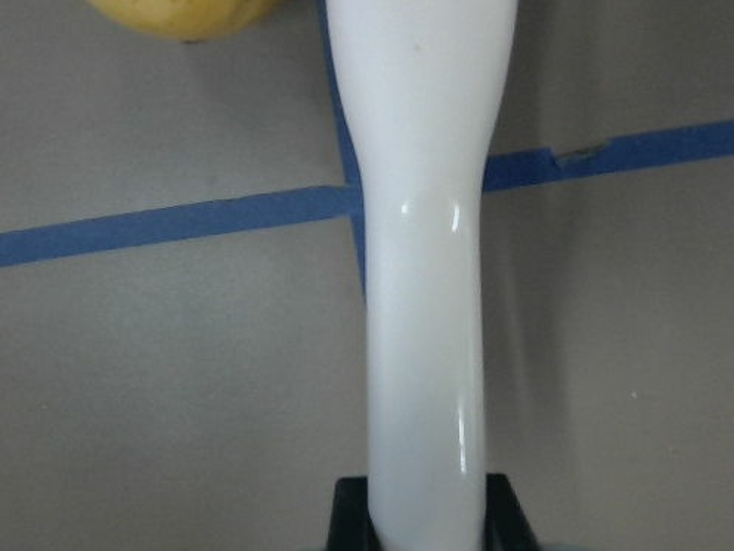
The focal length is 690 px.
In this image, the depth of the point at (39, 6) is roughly 184 mm.
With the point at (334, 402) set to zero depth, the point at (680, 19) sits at -31 mm.
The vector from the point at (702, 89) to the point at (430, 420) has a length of 123 mm.
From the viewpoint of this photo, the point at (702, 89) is 188 mm away.
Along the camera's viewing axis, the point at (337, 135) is 192 mm out.
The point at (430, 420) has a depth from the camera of 139 mm.
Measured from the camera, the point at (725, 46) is 185 mm away.
